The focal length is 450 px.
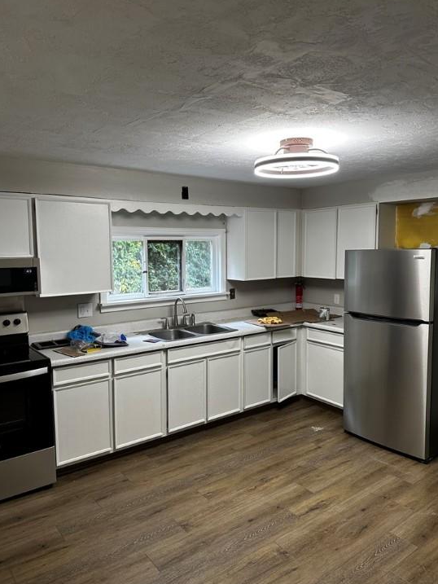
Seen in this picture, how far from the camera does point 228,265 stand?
15.3 ft

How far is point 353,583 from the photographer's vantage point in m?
2.18

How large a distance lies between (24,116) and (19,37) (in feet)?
2.88

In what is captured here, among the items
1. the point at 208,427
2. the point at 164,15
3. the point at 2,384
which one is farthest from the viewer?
the point at 208,427

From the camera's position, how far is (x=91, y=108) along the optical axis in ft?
6.74

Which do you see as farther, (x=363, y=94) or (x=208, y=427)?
(x=208, y=427)

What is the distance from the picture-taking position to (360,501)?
289 cm

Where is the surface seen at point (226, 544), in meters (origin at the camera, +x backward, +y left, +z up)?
(-2.49, -0.04, -1.41)

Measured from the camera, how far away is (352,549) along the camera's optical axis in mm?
2429

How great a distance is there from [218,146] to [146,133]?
52cm

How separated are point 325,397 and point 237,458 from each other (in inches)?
50.5

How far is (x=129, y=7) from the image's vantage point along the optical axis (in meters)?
1.20

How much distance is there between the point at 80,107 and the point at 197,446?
273 centimetres

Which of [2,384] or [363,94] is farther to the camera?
[2,384]

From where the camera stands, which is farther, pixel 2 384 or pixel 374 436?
pixel 374 436

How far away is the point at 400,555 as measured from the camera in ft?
7.79

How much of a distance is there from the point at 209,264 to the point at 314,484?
7.85 ft

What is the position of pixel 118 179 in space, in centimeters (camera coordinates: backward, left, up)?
(-371, 84, 94)

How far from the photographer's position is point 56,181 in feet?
11.1

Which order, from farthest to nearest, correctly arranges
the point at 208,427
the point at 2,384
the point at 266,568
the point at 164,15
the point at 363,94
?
the point at 208,427 → the point at 2,384 → the point at 266,568 → the point at 363,94 → the point at 164,15

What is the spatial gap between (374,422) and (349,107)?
2570mm

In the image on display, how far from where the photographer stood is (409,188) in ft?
13.2

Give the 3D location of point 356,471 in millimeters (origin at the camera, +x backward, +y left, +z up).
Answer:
(-3271, -1012, -1314)
